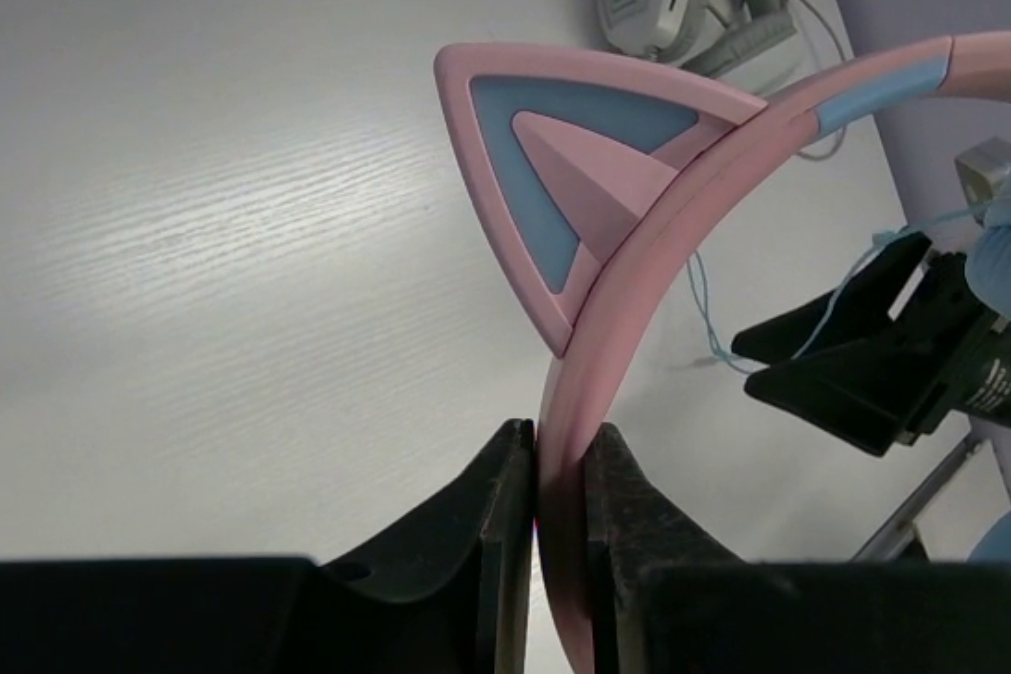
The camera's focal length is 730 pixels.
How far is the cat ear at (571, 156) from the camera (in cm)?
11.6
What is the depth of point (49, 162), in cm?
33.8
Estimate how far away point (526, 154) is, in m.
0.118
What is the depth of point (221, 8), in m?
0.390
